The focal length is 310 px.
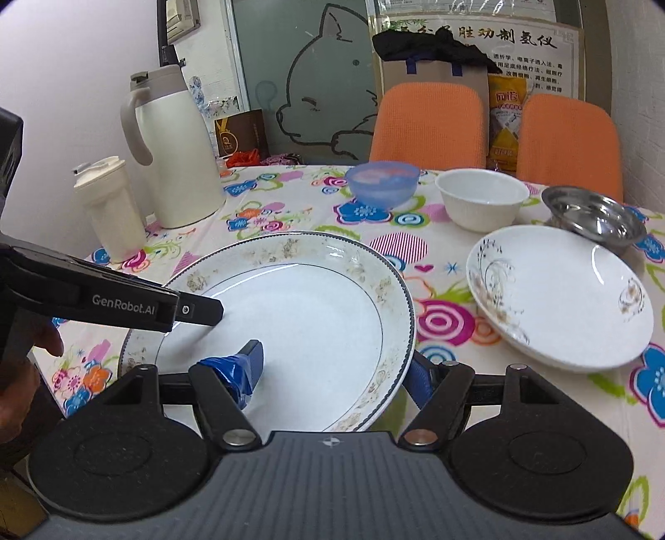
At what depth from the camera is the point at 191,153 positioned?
16.07 inches

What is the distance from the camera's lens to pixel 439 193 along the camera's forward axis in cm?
42.4

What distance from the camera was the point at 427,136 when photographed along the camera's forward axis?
836mm

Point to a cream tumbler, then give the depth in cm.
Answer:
(110,208), 33.9 cm

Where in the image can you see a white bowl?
[482,200]

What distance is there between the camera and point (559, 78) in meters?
0.837

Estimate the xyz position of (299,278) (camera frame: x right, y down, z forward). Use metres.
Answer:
(-0.020, 0.005, 0.187)

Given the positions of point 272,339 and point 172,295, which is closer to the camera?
point 172,295

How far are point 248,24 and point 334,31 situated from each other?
1.808ft

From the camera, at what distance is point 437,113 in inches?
31.39

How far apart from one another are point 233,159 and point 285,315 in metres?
1.528

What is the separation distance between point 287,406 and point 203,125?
0.453 metres

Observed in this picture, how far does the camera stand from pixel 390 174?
0.421m

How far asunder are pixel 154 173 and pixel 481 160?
2.624 feet

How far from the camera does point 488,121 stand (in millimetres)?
965

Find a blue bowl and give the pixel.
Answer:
(382, 183)

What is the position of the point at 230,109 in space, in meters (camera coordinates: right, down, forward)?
(-0.655, -1.028, 1.708)

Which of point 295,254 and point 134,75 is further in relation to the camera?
point 134,75

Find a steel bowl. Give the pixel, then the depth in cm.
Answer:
(594, 216), 27.7 cm

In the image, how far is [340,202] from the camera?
43.0cm

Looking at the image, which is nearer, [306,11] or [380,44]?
[380,44]

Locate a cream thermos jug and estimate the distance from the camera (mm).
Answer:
(175, 154), 388 mm
